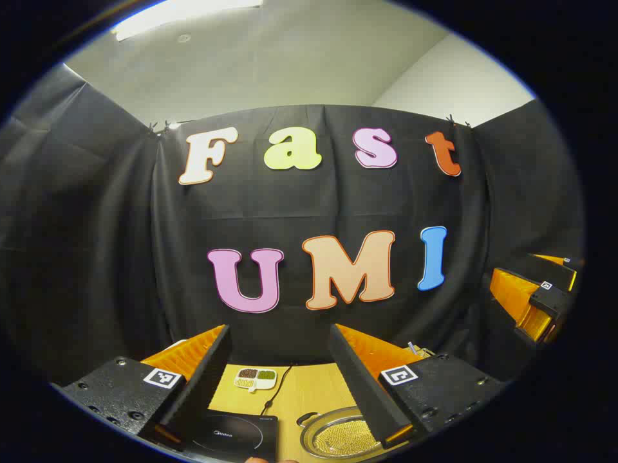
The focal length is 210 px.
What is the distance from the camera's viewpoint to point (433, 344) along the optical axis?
0.76 metres

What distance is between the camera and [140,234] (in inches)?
26.96

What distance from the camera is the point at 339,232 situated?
2.542ft

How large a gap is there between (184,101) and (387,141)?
204.8cm

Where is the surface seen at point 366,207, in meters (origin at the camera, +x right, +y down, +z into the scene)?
(0.230, -0.107, 0.789)

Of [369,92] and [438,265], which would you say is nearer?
[438,265]

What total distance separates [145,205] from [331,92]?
2.23 meters

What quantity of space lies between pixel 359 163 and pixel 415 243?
44.2 centimetres

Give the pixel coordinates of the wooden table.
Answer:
(311, 389)

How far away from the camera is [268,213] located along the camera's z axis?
78.0 cm

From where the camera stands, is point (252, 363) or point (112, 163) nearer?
point (112, 163)

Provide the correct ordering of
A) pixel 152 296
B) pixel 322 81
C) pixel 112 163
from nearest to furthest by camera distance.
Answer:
pixel 112 163 < pixel 152 296 < pixel 322 81

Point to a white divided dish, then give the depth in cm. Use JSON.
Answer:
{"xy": [255, 378], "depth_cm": 58.7}

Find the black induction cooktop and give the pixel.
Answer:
(237, 436)

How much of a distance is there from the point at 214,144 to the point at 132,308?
2.996ft

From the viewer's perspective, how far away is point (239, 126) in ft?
2.73

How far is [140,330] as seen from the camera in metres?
0.53

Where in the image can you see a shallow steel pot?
(340, 436)

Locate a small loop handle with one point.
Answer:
(306, 417)

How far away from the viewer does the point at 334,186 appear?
0.80 metres

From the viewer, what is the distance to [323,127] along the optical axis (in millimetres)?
838

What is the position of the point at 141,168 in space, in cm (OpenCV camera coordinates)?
(-78.7, -35.5, 70.6)
